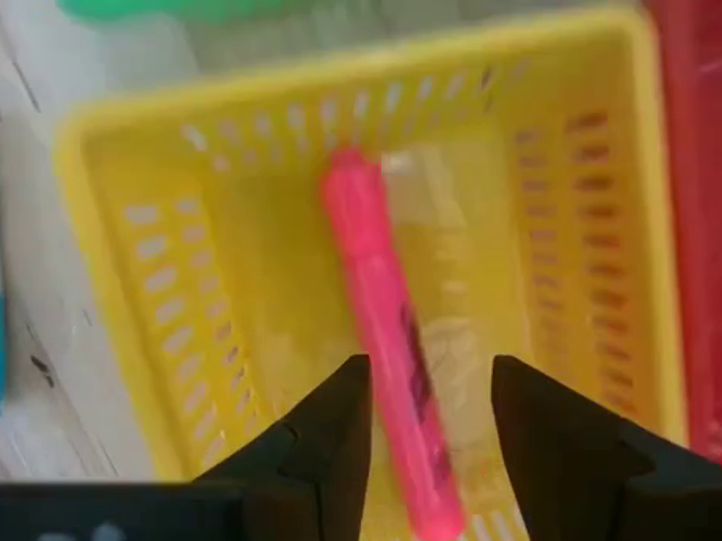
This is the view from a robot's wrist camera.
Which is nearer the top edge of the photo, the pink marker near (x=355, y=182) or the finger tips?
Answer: The pink marker near (x=355, y=182) is closer to the top edge than the finger tips.
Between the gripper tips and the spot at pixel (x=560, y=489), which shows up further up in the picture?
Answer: In the picture, the gripper tips appear further up.
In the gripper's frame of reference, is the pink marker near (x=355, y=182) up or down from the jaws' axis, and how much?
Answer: Shift 3.4 cm up.
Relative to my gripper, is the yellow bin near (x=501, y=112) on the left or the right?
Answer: From what I can see, right.
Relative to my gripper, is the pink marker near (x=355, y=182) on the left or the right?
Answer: From what I can see, left.
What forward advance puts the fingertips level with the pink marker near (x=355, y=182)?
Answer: Roughly 3.7 cm.
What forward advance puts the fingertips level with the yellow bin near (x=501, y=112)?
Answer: Looks like 5.3 cm.
